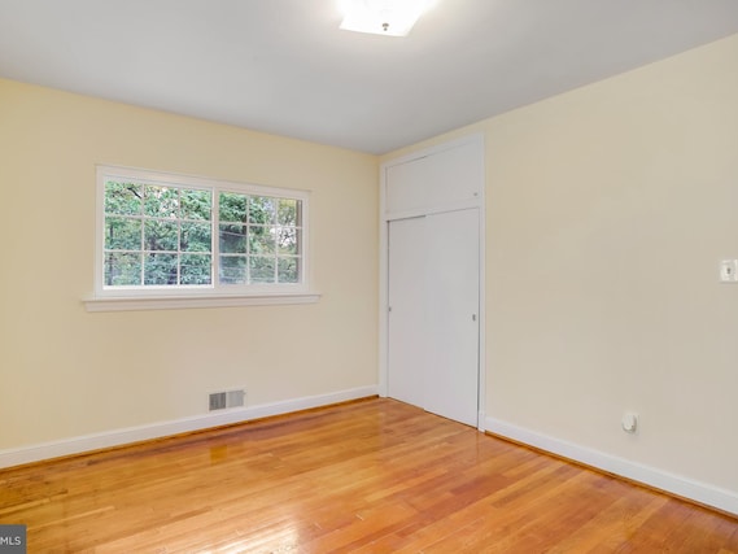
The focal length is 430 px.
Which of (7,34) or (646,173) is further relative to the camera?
(646,173)

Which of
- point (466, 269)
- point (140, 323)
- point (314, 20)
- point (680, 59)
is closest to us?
point (314, 20)

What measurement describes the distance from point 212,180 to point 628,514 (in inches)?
141

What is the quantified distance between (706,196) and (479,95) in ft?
4.89

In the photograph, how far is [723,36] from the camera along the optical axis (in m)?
2.38

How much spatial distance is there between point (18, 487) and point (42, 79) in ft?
8.28

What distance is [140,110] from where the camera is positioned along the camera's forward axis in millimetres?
3169

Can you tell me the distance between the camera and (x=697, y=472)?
249cm

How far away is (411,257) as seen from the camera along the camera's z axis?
4259 millimetres

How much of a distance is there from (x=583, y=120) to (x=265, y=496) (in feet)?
10.3

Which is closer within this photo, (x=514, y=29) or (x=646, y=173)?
(x=514, y=29)

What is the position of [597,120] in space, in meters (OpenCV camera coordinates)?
(1.50, -1.03, 2.90)

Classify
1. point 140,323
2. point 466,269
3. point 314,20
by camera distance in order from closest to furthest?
point 314,20 → point 140,323 → point 466,269

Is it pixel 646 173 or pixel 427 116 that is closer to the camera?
pixel 646 173

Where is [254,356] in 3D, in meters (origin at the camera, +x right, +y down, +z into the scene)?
(-1.00, 0.69, 3.73)

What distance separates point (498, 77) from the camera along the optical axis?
9.08 feet

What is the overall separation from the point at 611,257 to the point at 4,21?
3.64m

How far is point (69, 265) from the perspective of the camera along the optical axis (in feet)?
9.48

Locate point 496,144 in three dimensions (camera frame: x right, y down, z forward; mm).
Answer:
(1013, -1059, 3487)

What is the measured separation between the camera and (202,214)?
11.5 ft

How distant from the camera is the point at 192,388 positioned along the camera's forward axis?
340cm

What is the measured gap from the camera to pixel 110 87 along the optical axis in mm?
2820

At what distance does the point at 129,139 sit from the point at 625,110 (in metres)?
3.41
